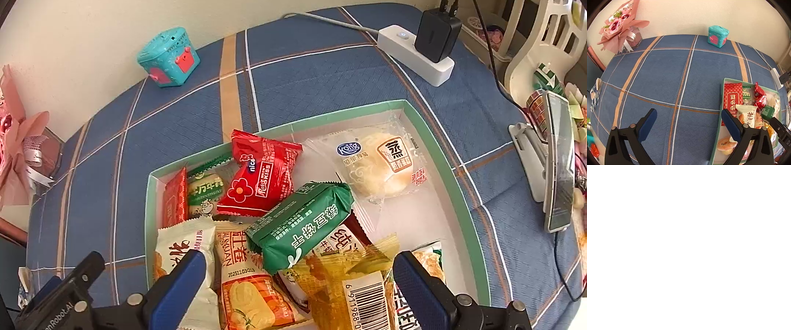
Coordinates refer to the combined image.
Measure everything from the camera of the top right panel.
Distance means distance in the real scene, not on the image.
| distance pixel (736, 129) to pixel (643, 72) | 31.0 centimeters. |
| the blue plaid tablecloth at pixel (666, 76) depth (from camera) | 24.1 centimeters. |
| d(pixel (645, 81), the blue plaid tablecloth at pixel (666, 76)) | 7.6 centimeters. |
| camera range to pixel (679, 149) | 14.6 centimeters. |
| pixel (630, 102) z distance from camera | 20.6 centimeters. |
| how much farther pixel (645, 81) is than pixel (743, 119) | 11.6 centimeters. |
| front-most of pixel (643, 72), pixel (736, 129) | Pixel (736, 129). |
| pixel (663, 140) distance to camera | 15.7 centimeters. |
